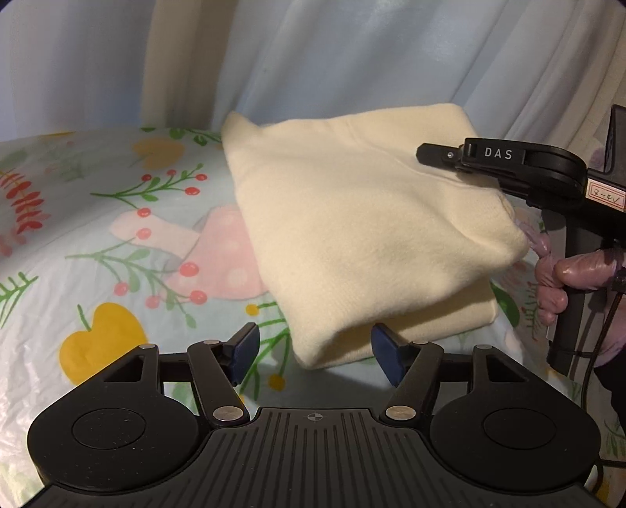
Tell me if the plastic-looking sheet @ column 118, row 234 is nearer to the camera than 30 cm. True or false?
=> True
Of the surface at column 251, row 278 and the beige strip @ column 177, row 58, which sits deeper in the scene?
=> beige strip @ column 177, row 58
Is the separation between the surface at column 333, row 401 and the camera under 7 cm? True or false?
=> False
Camera distance of the surface at column 525, row 160? In centimeters, please. Number only.
=> 13.3
